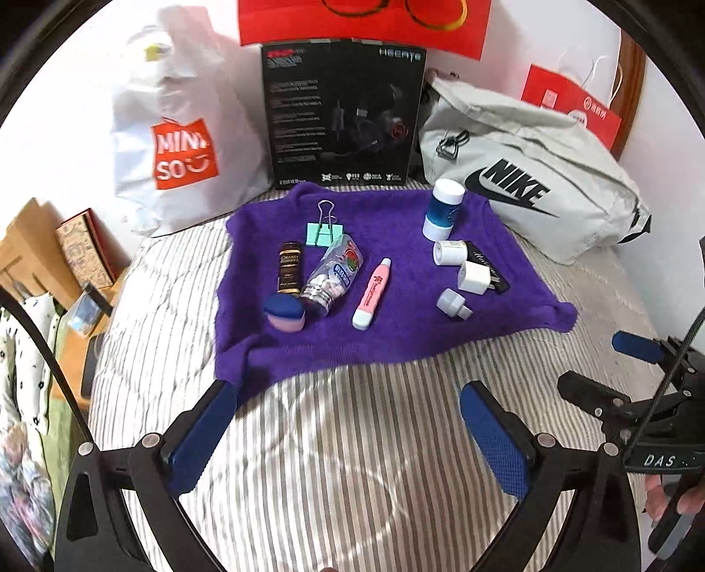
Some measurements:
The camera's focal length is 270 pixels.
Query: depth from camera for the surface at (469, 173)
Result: 32.4 cm.
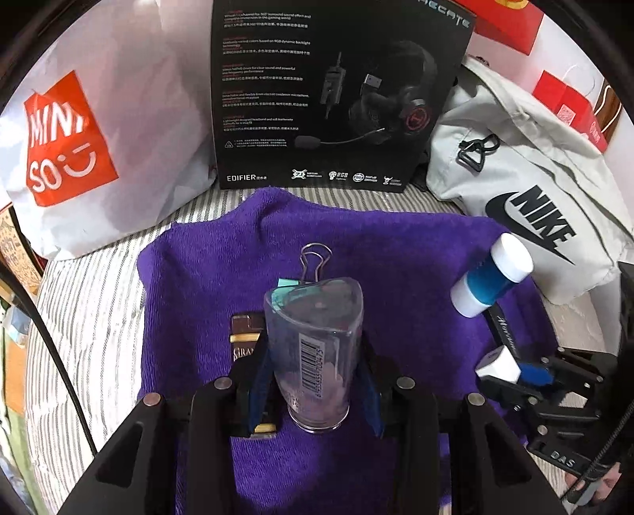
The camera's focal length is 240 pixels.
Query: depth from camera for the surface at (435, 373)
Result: 14.9 cm.
